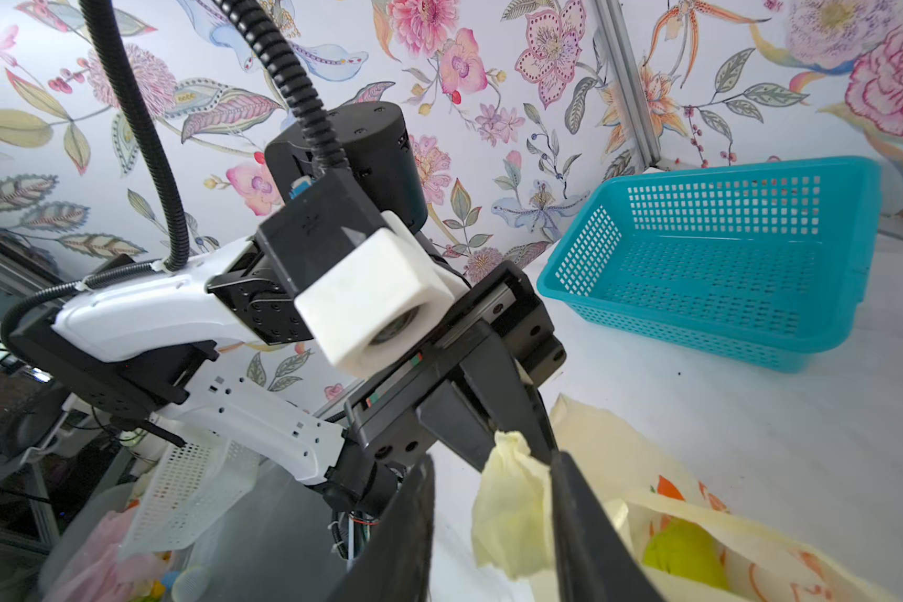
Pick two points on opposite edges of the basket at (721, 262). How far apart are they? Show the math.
True span ≈ 37.1 cm
Edge pixels: (586, 203), (867, 276)
Apparent span = sqrt((867 - 586)^2 + (276 - 203)^2) = 290 px
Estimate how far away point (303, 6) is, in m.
0.538
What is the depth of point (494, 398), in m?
0.142
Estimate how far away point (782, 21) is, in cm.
44.8
